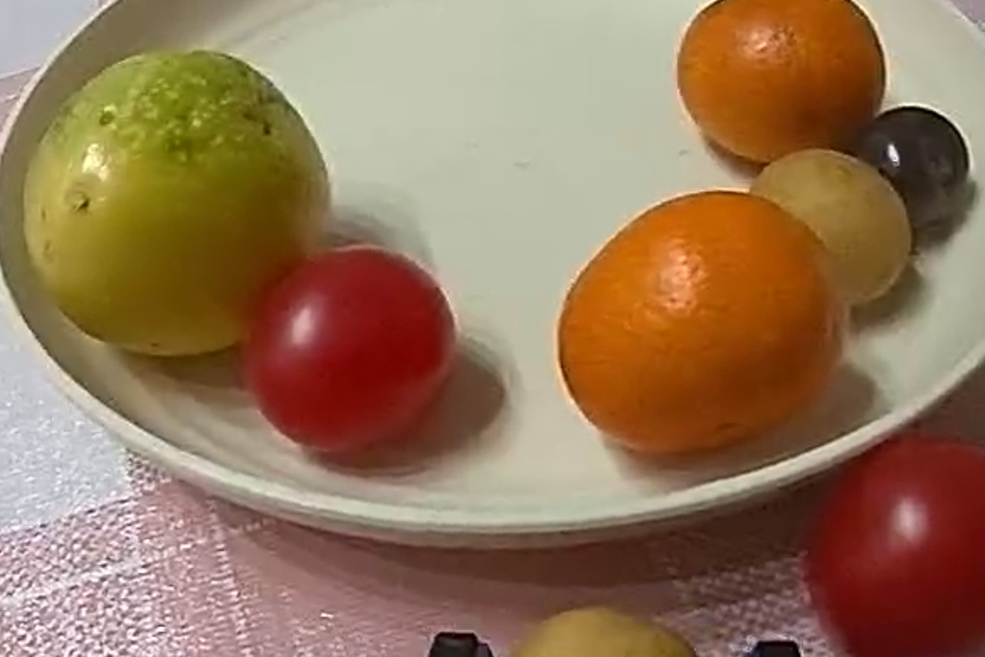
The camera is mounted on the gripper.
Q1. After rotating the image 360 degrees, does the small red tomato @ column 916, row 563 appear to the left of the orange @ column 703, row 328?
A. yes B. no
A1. B

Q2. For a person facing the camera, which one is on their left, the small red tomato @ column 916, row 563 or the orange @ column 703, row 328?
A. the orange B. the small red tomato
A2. B

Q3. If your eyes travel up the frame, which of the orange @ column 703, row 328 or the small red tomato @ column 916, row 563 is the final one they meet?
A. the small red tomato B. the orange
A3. B

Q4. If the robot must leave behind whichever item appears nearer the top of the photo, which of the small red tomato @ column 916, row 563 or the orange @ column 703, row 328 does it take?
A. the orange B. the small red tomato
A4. B

